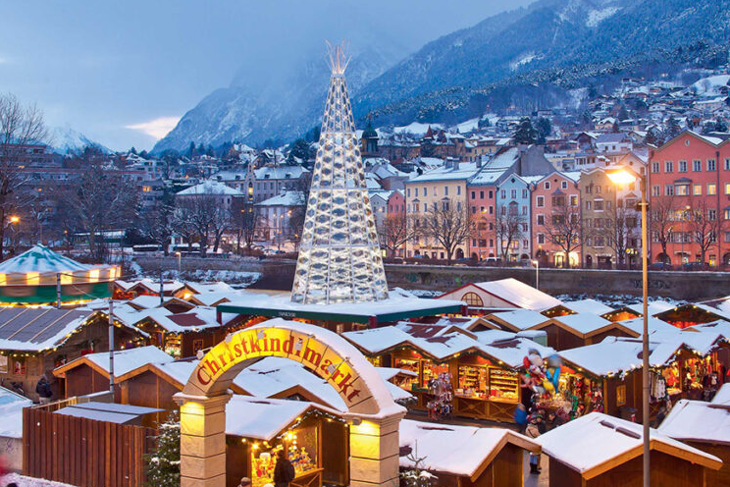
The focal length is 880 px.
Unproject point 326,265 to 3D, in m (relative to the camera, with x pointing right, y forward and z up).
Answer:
(-1.61, 36.99, -0.93)

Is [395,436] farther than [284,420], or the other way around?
[284,420]

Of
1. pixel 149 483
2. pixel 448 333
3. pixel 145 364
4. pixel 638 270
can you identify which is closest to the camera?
pixel 149 483

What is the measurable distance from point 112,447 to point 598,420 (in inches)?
353

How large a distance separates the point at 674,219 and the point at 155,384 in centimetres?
6391

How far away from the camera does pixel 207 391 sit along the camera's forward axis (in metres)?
14.0

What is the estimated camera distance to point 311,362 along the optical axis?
12.9 meters

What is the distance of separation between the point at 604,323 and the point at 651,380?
7318 millimetres

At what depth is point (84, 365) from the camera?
2344 centimetres

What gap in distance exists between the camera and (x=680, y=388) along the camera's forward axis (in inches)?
1073

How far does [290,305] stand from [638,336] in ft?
47.1

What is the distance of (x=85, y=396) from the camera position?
2183 cm

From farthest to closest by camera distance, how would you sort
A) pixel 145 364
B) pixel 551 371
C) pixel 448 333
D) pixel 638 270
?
pixel 638 270 > pixel 448 333 > pixel 551 371 > pixel 145 364

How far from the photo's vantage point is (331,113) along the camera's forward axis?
36536 mm

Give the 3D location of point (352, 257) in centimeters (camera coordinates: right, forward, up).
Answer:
(-51, 3688, -60)

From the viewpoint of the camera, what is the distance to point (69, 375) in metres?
24.0

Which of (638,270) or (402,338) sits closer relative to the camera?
(402,338)

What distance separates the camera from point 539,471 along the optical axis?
1834cm

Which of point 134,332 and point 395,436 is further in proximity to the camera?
point 134,332

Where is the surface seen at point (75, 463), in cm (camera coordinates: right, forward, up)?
(-563, 1726, -429)

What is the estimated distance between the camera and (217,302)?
4577cm

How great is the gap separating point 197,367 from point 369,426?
338 cm

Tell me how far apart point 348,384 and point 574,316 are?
22164 mm
